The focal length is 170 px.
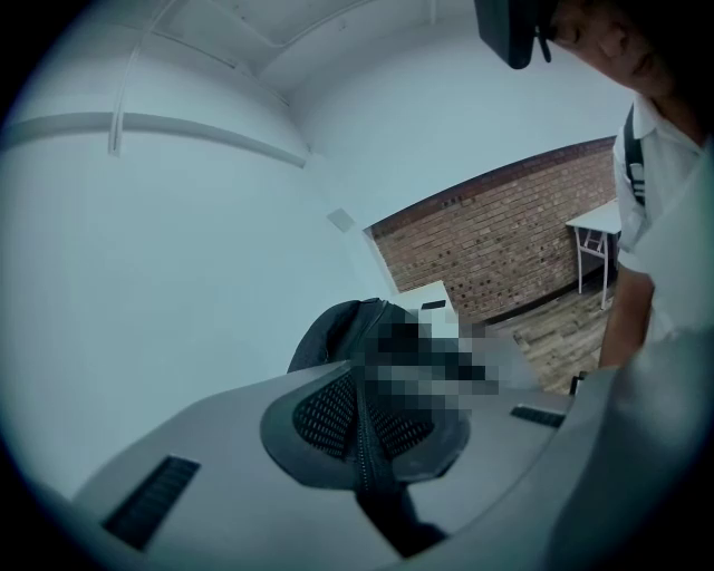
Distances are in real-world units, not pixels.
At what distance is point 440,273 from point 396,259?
437mm

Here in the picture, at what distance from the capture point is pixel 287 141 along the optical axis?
1.01 meters

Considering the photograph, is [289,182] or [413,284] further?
[413,284]

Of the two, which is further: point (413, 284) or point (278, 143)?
point (413, 284)

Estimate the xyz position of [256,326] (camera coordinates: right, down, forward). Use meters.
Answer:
(-0.343, 0.158, 0.516)

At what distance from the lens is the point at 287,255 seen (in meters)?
0.77

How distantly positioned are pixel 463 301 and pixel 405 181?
1247 millimetres

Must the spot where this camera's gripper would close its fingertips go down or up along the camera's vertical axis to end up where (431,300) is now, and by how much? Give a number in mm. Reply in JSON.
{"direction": "down", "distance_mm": 88}

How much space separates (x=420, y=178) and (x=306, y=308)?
49.65 inches

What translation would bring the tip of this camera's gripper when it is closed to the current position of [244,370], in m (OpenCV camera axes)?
(-0.348, 0.223, 0.312)

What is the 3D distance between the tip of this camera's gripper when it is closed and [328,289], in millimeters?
861

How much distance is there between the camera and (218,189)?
1.700ft

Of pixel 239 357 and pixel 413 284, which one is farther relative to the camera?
pixel 413 284

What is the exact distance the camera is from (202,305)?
0.38 m

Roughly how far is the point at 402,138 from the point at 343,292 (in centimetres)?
129.0

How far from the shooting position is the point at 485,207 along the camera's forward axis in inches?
46.45

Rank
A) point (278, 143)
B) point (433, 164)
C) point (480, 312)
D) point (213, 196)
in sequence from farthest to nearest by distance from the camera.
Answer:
point (480, 312)
point (433, 164)
point (278, 143)
point (213, 196)

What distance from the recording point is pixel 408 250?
1515 mm

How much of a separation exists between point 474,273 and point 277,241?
5.313 feet

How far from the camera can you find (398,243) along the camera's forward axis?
1.52 meters

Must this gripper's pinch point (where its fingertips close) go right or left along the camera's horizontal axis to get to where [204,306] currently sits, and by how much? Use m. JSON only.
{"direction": "left", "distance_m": 0.447}

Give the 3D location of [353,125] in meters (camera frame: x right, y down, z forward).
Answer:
(-0.030, -1.318, 1.135)

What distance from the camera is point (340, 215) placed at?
4.202ft

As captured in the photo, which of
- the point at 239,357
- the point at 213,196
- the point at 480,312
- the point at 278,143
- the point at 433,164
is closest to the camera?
the point at 239,357

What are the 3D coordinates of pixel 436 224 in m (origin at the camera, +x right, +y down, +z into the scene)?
(0.704, -0.489, 1.364)

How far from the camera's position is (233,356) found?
16.21 inches

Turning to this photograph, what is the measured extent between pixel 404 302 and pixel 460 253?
0.71 metres
